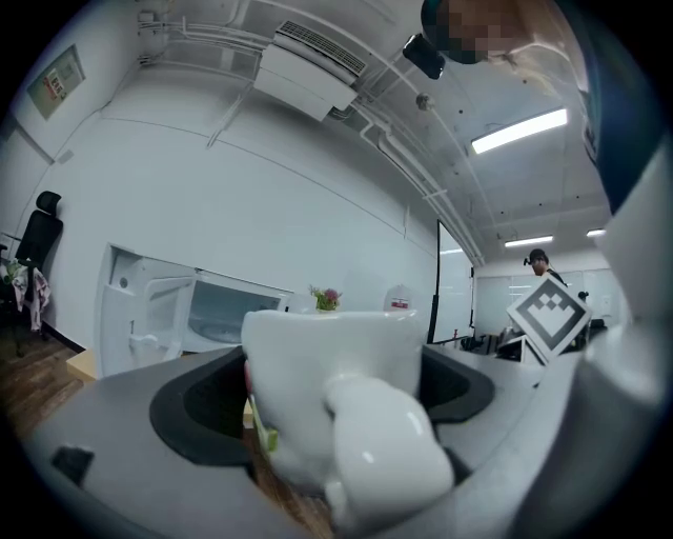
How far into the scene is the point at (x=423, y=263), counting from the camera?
From where the picture was taken, the point at (x=423, y=263) is about 261 cm away.
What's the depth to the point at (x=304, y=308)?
The camera is separated from the point at (x=304, y=308) by 58 cm.
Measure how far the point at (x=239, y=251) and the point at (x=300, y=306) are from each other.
The 3D distance between the point at (x=239, y=251) and the point at (x=300, y=306) comes to 91 cm.
